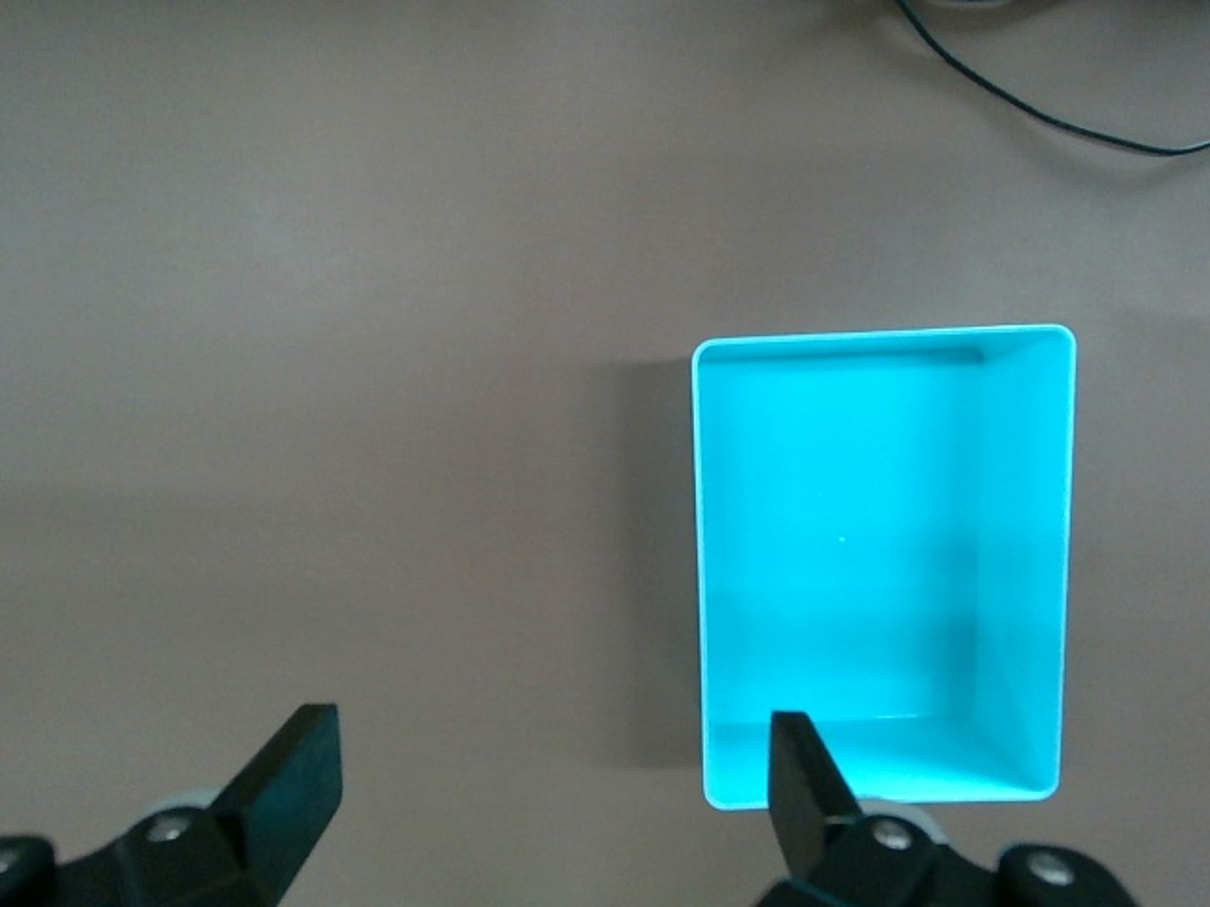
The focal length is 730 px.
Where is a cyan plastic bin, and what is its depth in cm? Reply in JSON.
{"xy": [883, 473], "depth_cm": 57.3}
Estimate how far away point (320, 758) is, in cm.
14.0
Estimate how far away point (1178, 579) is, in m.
0.58
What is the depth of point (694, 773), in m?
0.61
